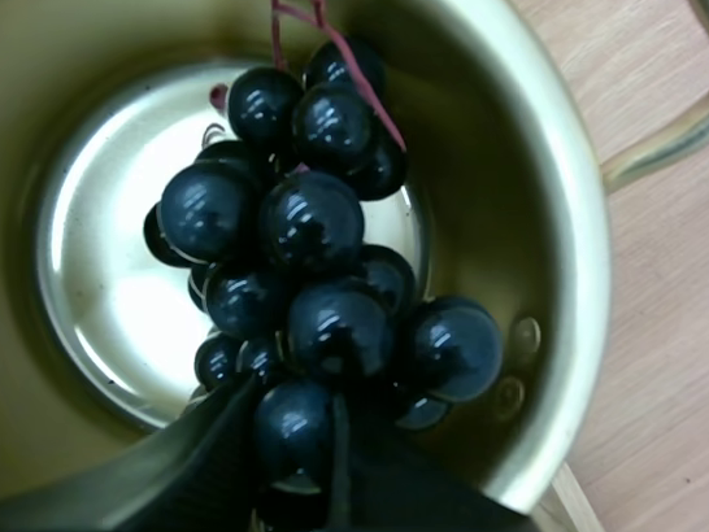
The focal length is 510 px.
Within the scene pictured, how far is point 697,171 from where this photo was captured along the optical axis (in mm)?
188

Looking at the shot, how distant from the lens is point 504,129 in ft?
0.350

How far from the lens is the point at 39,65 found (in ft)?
0.391

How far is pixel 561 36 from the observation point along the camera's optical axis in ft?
0.562

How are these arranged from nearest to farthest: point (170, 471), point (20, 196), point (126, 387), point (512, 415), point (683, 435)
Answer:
point (170, 471)
point (512, 415)
point (20, 196)
point (126, 387)
point (683, 435)

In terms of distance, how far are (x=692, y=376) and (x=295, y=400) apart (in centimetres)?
18.2

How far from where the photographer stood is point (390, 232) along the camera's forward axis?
173mm

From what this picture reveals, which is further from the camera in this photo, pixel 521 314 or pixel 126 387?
pixel 126 387

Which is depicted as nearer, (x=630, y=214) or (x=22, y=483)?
(x=22, y=483)

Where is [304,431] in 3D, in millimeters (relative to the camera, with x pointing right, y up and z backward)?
(-9, -31, -95)

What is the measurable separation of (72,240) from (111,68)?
57 millimetres

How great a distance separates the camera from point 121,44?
13.1 cm

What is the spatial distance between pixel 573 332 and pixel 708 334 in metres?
0.135

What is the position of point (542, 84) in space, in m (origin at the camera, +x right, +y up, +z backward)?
(0.036, 0.035, -0.095)

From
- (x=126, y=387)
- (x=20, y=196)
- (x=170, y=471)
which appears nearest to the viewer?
(x=170, y=471)

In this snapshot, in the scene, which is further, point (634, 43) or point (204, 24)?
point (634, 43)

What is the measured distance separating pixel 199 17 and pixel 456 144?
75 millimetres

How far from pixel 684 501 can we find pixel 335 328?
203mm

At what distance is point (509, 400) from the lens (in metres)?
0.121

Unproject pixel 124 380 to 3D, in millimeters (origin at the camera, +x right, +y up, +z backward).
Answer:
(-78, -39, -170)

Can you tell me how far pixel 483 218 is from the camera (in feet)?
0.446

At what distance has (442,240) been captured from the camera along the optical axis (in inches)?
6.56

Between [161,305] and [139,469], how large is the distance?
107mm
